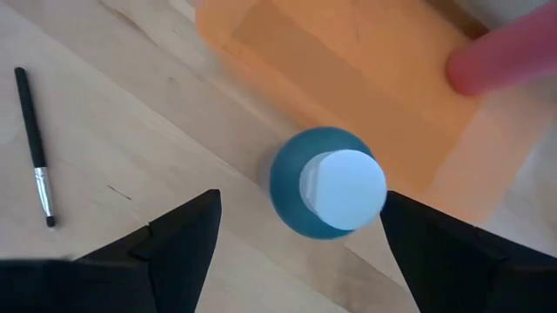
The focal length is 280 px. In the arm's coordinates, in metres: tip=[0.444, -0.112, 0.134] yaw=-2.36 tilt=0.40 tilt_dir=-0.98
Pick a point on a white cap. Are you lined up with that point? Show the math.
White cap: pixel (343, 189)
Spot straight below the gripper: (304, 202)
Error right in the picture ≈ 0.011 m
Error up in the picture ≈ 0.006 m
Picture right, in the arm's axes = (cos(yaw), sin(yaw)) = (cos(-2.36), sin(-2.36)) = (-0.710, -0.704)
Picture up, in the arm's axes = (-sin(yaw), cos(yaw)) = (0.704, -0.710)
Move = error right × picture right + error up × picture up = 0.011 × (-0.710, -0.704) + 0.006 × (0.704, -0.710) = (-0.004, -0.012) m
New position = tip + move = (0.444, -0.112) + (-0.004, -0.012) = (0.440, -0.124) m
Length of the move = √((-0.004)² + (-0.012)²) = 0.013 m
Lined up (within 0.02 m)? 0.013 < 0.02, so yes
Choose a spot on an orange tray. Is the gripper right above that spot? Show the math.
Orange tray: pixel (349, 78)
Spot straight below the gripper: (304, 202)
Error right in the picture ≈ 0.069 m
Error up in the picture ≈ 0.095 m
Picture right, in the arm's axes = (cos(yaw), sin(yaw)) = (cos(-2.36), sin(-2.36)) = (-0.710, -0.704)
Picture up, in the arm's axes = (-sin(yaw), cos(yaw)) = (0.704, -0.710)
Move = error right × picture right + error up × picture up = 0.069 × (-0.710, -0.704) + 0.095 × (0.704, -0.710) = (0.018, -0.116) m
New position = tip + move = (0.444, -0.112) + (0.018, -0.116) = (0.462, -0.228) m
Length of the move = √(0.018² + (-0.116)²) = 0.117 m
Lined up (within 0.02 m)? 0.117 ≥ 0.02, so no
